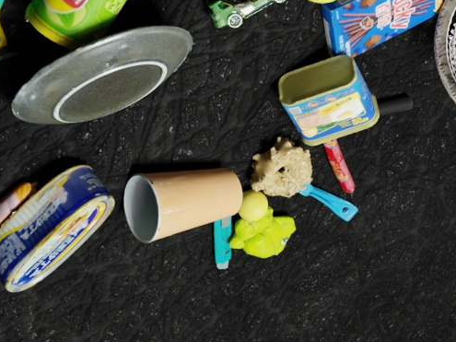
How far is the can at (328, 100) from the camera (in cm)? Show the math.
Edge pixels: (287, 114), (367, 86)
Real size ≈ 10.2 cm
Size in the image = √((367 - 287)² + (114 - 86)²) = 85 px
Focal length ≈ 850 px
Depth = focal length · real size / size in the image = 850 · 10.2 / 85 = 102.0 cm
